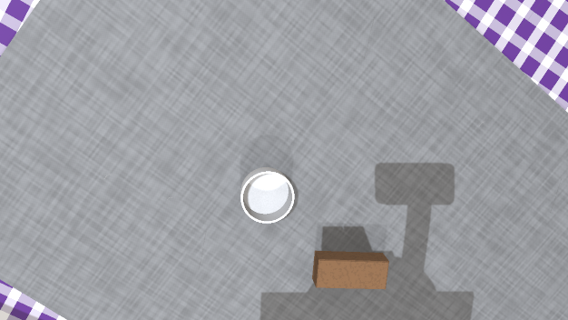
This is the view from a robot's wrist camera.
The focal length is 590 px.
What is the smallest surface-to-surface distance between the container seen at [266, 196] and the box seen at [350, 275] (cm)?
4.0

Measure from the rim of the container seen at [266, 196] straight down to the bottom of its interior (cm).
1.4

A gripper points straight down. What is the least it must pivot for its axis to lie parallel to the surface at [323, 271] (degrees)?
88

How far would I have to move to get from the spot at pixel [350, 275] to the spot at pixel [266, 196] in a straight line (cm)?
8.3

